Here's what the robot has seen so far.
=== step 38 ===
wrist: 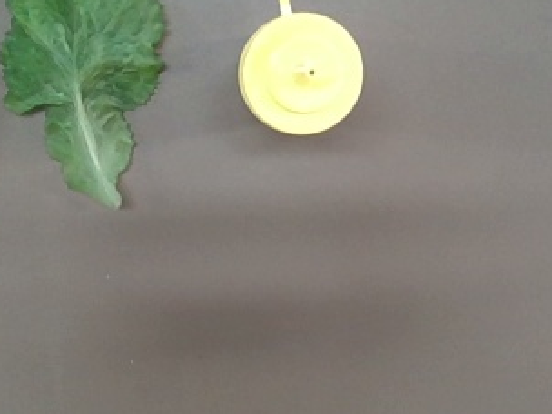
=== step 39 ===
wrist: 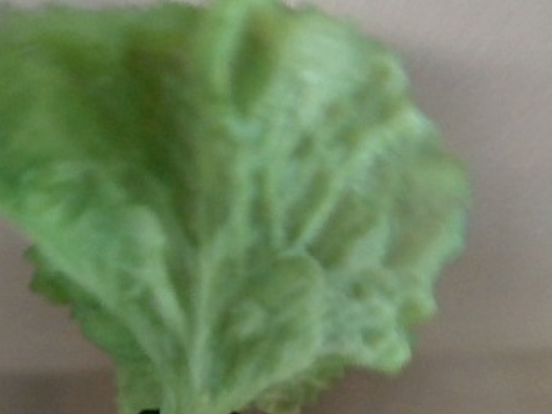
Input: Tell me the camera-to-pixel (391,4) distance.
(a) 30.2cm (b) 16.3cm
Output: b
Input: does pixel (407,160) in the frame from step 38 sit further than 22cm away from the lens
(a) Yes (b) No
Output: a
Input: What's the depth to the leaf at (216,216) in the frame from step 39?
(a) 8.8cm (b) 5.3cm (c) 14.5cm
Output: c
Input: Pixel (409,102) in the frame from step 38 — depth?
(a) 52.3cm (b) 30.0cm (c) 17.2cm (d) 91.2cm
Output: a
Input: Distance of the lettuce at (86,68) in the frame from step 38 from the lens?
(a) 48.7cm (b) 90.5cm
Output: a
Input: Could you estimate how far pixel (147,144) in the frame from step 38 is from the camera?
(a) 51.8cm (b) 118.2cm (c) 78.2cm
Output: a
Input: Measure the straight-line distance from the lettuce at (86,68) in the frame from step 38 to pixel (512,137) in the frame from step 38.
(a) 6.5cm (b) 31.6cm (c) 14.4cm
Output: b
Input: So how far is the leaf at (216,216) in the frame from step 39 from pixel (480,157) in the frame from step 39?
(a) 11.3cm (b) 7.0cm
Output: b
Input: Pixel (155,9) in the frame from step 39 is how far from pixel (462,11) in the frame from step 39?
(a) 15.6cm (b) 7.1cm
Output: b
